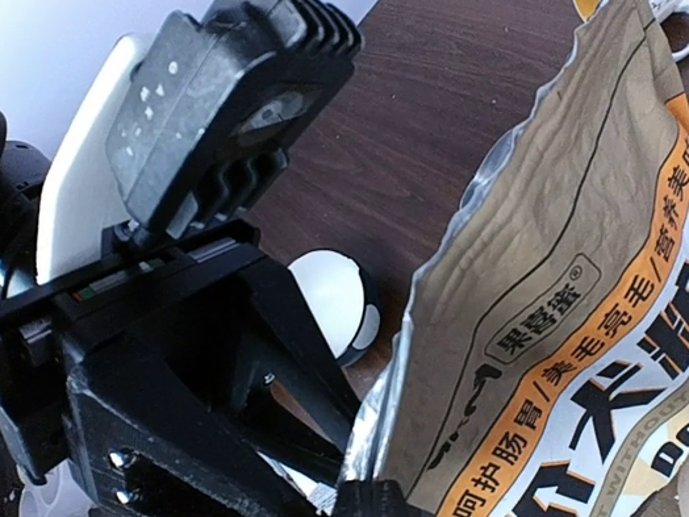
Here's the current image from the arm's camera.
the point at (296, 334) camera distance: 121 mm
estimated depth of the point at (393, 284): 442 mm
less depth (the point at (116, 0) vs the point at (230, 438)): The point at (230, 438)
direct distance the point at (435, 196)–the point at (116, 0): 448 mm
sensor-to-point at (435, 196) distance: 446 mm
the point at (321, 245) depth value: 508 mm
